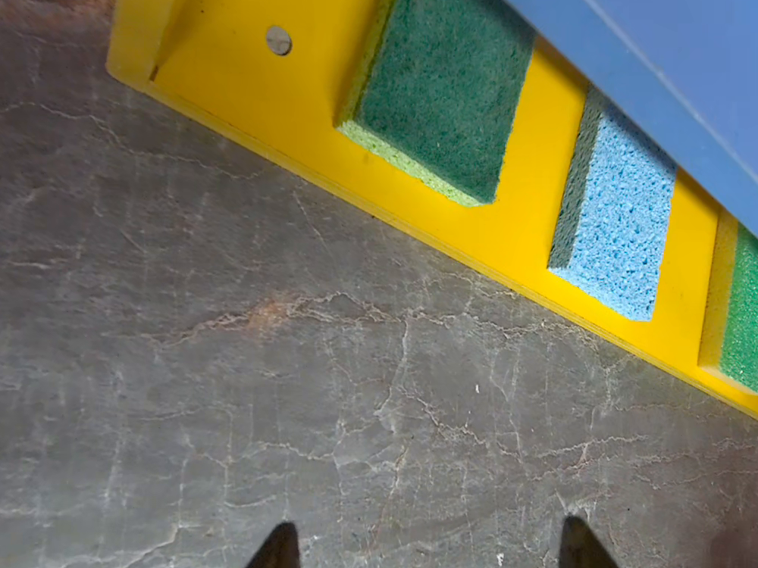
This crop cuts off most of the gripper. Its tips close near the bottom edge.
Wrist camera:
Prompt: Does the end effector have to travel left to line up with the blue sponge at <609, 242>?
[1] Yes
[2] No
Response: 2

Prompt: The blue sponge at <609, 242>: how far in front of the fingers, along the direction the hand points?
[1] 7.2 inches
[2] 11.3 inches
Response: 1

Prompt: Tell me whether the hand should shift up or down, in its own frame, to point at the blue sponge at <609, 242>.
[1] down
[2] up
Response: 1

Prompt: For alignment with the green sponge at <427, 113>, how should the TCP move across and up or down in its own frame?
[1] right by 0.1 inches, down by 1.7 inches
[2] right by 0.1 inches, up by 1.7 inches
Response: 2

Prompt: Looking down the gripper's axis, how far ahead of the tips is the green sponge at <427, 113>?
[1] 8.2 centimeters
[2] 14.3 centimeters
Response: 2

